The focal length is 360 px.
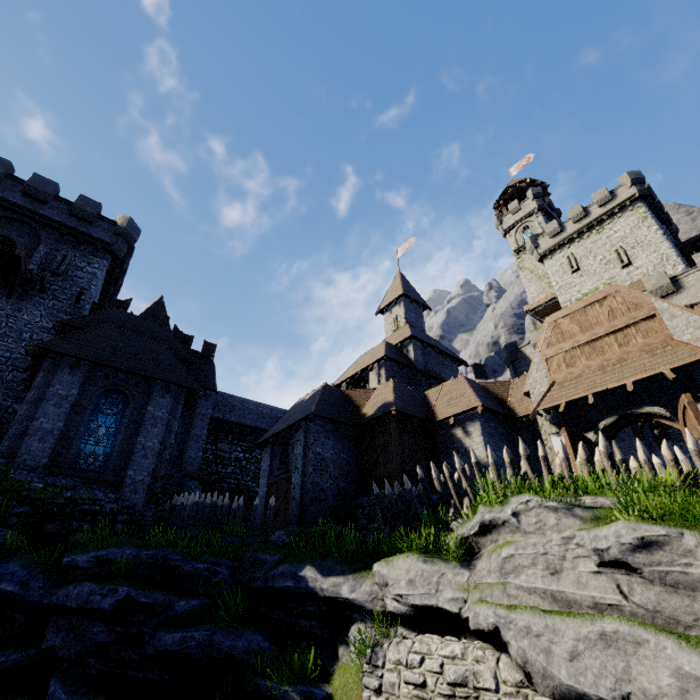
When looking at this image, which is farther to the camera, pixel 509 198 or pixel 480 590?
pixel 509 198

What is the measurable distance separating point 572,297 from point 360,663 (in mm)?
39021

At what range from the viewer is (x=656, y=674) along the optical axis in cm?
484

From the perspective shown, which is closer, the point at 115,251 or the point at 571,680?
the point at 571,680

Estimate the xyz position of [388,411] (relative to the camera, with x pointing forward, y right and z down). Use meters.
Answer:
(18.70, 1.96, 3.21)

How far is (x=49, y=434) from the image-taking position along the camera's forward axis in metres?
14.5

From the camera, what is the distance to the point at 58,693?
9.20 m

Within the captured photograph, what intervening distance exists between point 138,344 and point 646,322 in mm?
23267

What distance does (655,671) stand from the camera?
486 cm

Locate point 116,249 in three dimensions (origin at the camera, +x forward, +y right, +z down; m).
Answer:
(25.41, -16.43, -7.04)

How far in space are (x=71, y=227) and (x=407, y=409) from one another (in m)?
24.8

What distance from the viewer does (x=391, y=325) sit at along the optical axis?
37130 mm

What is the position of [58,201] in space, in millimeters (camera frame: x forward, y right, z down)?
(24240, -19587, -9931)

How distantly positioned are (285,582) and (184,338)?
22971mm

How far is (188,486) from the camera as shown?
21.9m

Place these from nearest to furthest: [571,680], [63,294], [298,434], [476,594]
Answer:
[571,680]
[476,594]
[298,434]
[63,294]

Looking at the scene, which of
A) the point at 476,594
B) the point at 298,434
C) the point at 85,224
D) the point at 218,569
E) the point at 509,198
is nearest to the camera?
the point at 476,594

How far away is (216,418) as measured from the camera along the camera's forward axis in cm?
3156

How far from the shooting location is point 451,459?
18.9 meters

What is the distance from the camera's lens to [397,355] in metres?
27.7

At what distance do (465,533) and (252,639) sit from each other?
259 inches

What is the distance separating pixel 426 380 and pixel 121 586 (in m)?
21.6

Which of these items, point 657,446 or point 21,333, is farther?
point 657,446
